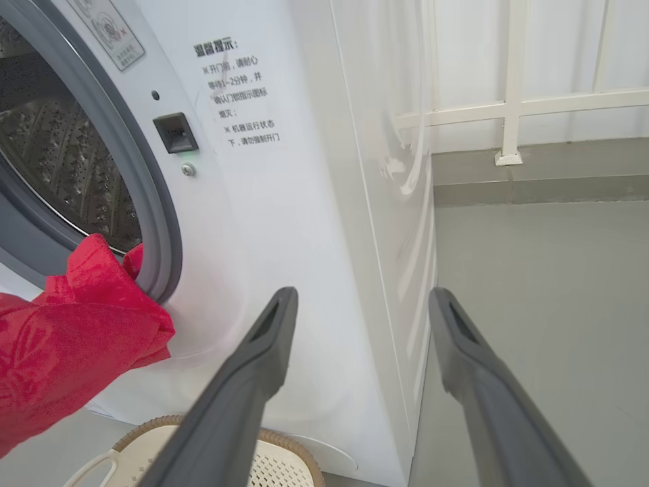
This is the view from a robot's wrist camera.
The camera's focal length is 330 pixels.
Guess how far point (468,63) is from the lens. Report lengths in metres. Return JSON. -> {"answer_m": 0.798}
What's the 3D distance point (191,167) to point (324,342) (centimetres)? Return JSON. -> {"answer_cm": 14.9}
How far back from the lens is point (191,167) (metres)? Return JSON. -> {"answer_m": 0.209}
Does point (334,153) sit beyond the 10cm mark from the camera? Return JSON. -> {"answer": true}
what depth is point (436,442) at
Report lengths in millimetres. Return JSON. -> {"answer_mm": 427}
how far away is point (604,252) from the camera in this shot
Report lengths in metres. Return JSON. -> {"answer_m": 0.613}
